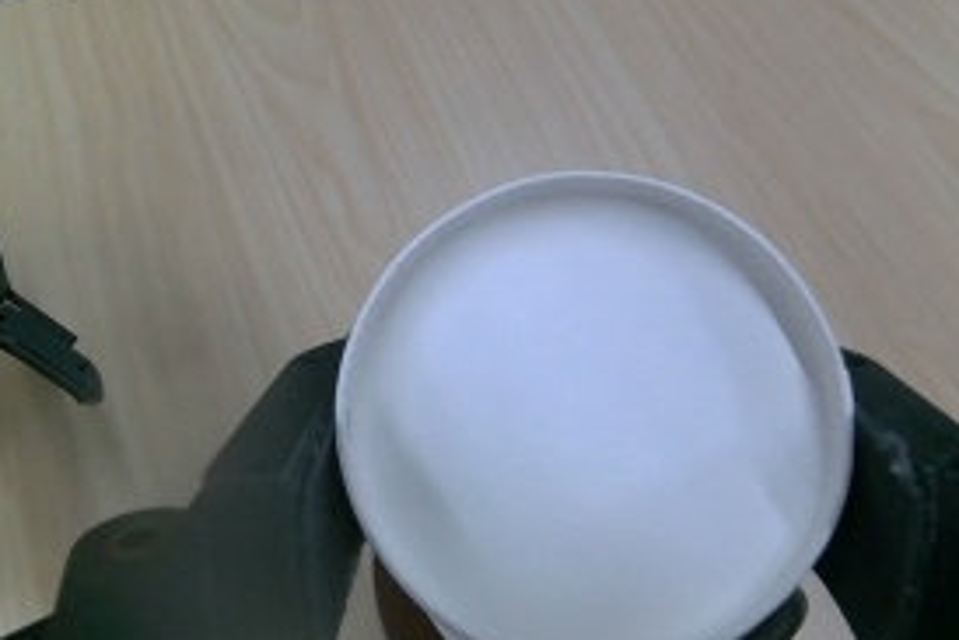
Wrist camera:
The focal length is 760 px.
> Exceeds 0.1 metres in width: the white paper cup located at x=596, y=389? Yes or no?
no
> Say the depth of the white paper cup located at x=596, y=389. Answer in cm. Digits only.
8.3
